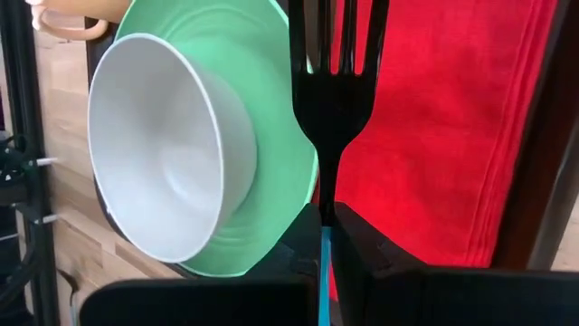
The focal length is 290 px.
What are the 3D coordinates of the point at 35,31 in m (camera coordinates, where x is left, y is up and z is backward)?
(0.415, 0.212, -0.466)

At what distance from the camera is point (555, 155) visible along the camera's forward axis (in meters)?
0.141

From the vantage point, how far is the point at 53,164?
0.503 meters

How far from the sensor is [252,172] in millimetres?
236

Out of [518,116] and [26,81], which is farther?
[26,81]

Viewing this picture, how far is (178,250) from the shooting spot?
0.225 meters

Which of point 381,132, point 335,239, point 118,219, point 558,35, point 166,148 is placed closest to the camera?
point 335,239

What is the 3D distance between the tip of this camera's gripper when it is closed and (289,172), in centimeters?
12.7

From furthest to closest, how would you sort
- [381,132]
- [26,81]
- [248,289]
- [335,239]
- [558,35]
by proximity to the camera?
[26,81]
[381,132]
[558,35]
[335,239]
[248,289]

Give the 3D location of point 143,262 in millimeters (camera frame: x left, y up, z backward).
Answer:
(203, -132, -392)

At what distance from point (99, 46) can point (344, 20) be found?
36.0cm

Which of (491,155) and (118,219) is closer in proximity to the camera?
(491,155)

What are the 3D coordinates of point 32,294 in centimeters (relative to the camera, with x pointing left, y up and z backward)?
(54.0, -27.0, -59.9)

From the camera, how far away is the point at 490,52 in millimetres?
152

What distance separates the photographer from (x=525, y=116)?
0.150 metres

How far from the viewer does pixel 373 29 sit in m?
0.084

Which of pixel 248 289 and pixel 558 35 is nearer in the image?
pixel 248 289

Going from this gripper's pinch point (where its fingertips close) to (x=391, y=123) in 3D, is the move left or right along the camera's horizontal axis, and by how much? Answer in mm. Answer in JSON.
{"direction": "right", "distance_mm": 52}

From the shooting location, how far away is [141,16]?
263mm

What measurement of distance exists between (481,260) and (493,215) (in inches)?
1.08

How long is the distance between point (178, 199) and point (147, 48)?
5.64 inches

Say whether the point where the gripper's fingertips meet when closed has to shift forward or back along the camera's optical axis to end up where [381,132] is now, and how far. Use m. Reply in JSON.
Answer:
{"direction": "forward", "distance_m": 0.083}

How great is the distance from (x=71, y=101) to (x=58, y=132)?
7.9cm

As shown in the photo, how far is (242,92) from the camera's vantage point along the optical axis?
0.250 metres

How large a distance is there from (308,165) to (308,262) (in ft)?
0.535

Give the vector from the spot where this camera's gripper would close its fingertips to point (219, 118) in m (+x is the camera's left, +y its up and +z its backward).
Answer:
(0.057, 0.047, -0.072)

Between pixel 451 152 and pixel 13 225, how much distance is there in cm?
90.8
